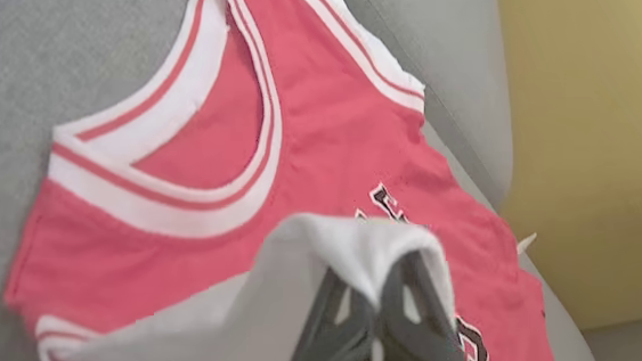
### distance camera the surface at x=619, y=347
About 89.9 cm.

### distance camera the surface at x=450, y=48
About 69.6 cm.

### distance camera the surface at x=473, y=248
About 42.5 cm.

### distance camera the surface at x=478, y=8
About 86.3 cm.

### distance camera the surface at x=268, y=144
About 27.0 cm.

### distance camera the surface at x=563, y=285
About 86.5 cm.

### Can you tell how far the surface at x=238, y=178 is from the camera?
About 24.8 cm.

